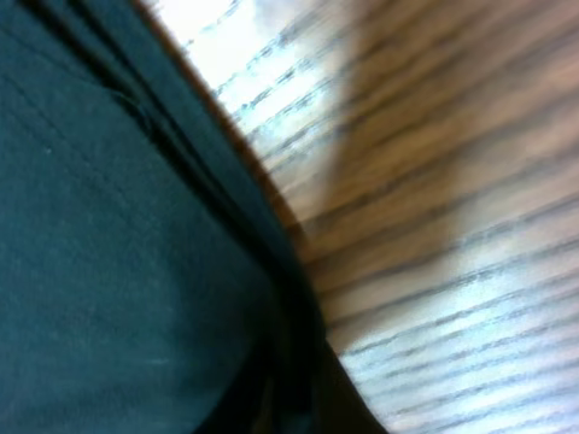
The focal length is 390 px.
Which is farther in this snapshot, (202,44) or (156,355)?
(156,355)

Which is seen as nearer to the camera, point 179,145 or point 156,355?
point 179,145

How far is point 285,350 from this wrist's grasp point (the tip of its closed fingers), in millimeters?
3

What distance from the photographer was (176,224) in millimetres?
86

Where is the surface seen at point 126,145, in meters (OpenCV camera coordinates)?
(-0.033, -0.015, 0.080)

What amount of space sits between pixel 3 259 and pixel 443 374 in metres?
0.111

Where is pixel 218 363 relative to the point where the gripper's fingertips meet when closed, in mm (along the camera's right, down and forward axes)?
(-19, 4, 8)

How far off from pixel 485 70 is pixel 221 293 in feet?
0.231

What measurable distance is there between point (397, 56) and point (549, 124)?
29mm

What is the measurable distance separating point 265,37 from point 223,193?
31 mm

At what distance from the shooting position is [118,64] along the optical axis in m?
0.074

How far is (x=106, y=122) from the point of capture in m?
0.079

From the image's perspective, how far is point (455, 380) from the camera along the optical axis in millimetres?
93

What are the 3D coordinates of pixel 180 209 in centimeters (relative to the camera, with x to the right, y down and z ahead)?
(-2.3, -0.2, 8.4)

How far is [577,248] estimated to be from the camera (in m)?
0.075

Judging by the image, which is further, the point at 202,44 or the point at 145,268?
the point at 145,268

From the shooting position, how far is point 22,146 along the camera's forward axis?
0.271 feet

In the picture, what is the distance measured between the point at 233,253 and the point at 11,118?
0.177 ft

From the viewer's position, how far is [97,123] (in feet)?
0.259

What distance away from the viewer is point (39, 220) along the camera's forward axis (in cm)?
9.0

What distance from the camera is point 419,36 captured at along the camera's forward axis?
0.064 meters

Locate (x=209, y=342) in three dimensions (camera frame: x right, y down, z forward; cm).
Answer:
(-2.0, 3.2, 10.0)

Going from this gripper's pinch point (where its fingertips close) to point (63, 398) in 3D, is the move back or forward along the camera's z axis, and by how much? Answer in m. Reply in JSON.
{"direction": "forward", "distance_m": 0.022}

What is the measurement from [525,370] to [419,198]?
5.1 cm

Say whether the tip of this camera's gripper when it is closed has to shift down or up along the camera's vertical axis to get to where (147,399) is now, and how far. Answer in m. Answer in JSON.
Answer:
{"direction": "down", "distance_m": 0.018}
